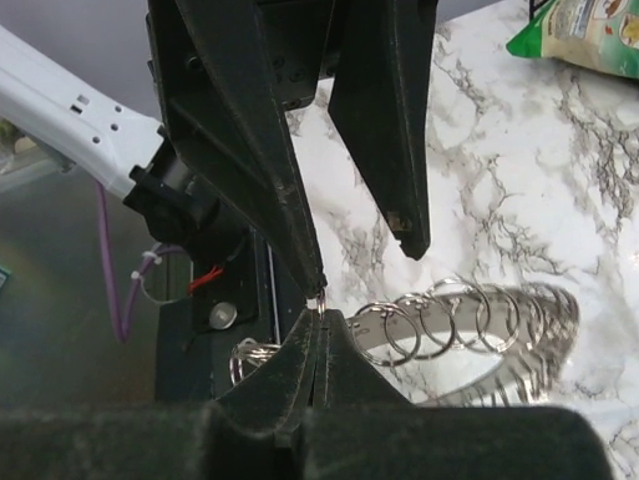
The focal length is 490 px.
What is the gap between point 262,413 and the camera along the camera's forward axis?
73 mm

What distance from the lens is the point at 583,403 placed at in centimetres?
34.1

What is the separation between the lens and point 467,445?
3.1 cm

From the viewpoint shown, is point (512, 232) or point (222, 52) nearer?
point (222, 52)

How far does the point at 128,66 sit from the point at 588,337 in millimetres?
638

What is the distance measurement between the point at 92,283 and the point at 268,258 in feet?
0.74

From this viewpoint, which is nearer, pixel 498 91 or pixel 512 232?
pixel 512 232

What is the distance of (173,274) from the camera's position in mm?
552

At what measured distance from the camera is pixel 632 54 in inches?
16.88

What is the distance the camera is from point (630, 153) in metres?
0.44

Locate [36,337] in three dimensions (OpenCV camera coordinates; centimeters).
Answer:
(-32.5, 11.2, 57.1)

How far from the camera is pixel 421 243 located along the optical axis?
0.17m

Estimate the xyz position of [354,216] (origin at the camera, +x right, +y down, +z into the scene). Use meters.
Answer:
(0.037, -0.024, 0.511)

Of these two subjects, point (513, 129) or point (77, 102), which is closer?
point (77, 102)

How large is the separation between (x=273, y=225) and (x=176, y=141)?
0.05 meters

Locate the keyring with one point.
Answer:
(477, 321)

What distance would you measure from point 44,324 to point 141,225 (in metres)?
0.16

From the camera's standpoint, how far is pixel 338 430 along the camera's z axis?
3.2 cm
